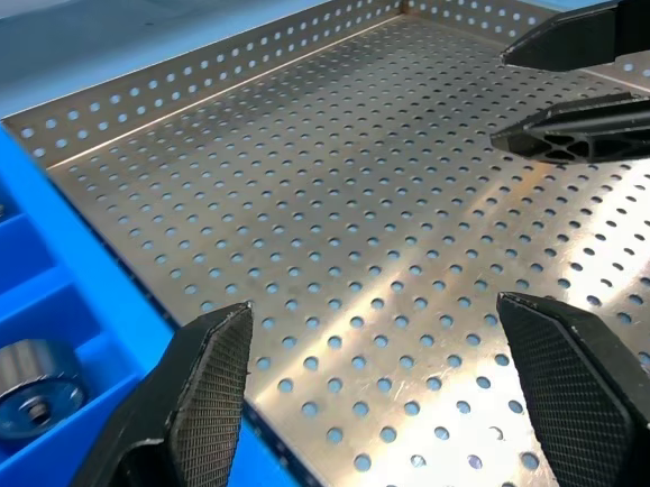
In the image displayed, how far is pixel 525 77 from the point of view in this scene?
376mm

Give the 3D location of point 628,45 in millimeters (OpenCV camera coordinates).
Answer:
(144, -95, 208)

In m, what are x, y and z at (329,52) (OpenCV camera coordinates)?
(0.004, -0.176, 0.411)

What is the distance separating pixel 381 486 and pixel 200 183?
0.696ft

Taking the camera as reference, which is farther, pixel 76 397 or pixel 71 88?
pixel 71 88

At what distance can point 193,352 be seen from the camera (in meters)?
0.076

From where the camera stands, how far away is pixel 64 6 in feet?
1.442

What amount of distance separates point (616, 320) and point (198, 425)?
218mm

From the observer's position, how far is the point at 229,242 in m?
0.255

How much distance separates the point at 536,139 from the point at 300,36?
0.881 ft

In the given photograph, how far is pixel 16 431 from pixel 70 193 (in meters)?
0.172

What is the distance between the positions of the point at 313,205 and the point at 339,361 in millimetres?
111

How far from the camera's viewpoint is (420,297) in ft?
0.730

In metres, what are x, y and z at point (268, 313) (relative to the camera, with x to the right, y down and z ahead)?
(-0.028, 0.035, 0.219)

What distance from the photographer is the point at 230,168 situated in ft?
0.995

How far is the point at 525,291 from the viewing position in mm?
224

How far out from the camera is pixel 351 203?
27.7cm

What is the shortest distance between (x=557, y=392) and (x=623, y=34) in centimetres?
20.4

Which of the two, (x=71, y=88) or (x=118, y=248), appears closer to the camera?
(x=118, y=248)

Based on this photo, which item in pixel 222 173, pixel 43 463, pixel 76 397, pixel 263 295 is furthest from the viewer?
pixel 222 173

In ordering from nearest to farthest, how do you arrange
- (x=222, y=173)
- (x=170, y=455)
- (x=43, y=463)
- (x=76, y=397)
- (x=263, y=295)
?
(x=170, y=455) < (x=43, y=463) < (x=76, y=397) < (x=263, y=295) < (x=222, y=173)

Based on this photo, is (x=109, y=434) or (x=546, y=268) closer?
(x=109, y=434)

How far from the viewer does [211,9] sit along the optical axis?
457 millimetres
